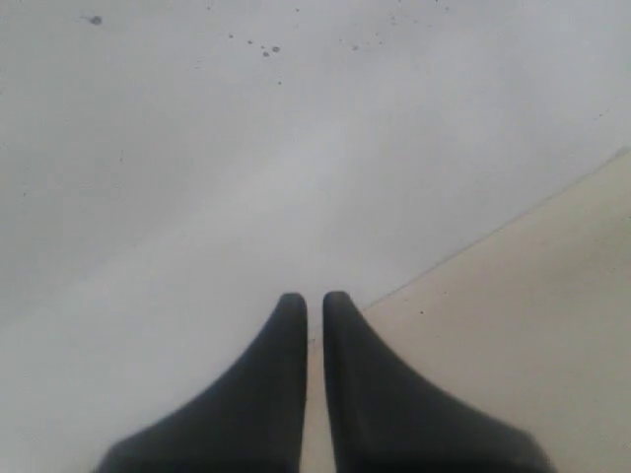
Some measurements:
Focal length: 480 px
Give me the range from the camera to the surface at (100, 132).
A) 387 millimetres
B) 266 millimetres

A

In terms of distance to the camera, which is greater: the surface at (568, 274) or the surface at (139, 160)?
A) the surface at (139, 160)
B) the surface at (568, 274)

B

Check which of the surface at (584, 320) and the surface at (48, 196) is farther from the camera.
A) the surface at (48, 196)
B) the surface at (584, 320)

B

From where this photo was taken, how far away is the surface at (166, 331)?
A) 146 millimetres
B) 981 millimetres
C) 520 millimetres
D) 275 millimetres

C

Let me check the distance from the surface at (402, 196) to the surface at (48, 196).
A) 201 millimetres
B) 333 millimetres

B

At what distance from the camera does the surface at (402, 196) appear?
A) 1305 millimetres
B) 518 millimetres
C) 326 millimetres
D) 822 millimetres

B

